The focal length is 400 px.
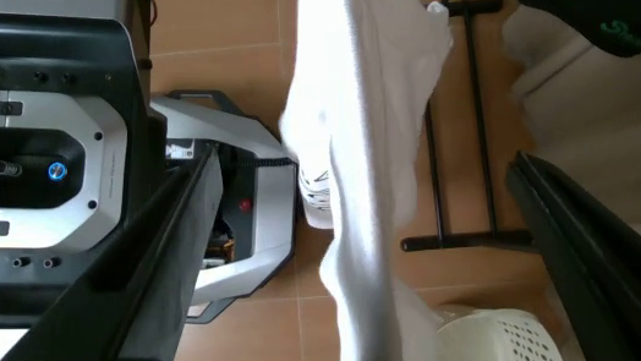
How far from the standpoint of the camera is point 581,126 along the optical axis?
0.986 metres

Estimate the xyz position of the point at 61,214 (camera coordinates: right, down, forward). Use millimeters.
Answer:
(-229, 30, 354)

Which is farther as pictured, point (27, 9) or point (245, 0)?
point (245, 0)

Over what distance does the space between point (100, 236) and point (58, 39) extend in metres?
0.181

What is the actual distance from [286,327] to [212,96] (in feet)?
2.411

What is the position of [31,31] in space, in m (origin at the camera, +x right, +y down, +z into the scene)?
(-0.255, -0.132, 0.354)

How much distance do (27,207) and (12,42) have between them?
0.488 feet

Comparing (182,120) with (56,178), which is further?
(182,120)

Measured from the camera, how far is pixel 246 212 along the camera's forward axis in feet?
3.481

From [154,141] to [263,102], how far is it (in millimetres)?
848

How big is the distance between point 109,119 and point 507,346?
1164 mm

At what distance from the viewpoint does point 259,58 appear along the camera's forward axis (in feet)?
4.129

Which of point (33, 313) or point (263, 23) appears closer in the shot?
point (33, 313)

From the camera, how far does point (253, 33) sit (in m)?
1.267

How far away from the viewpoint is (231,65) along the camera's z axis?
1263 millimetres

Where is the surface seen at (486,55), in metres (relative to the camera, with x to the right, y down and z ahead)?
(0.520, -0.391, 1.206)

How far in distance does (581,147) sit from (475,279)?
47.5 centimetres

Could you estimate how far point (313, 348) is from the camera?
1218mm

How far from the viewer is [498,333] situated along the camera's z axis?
1.108 meters

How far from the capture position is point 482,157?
118.0 centimetres

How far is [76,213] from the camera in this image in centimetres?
35.4
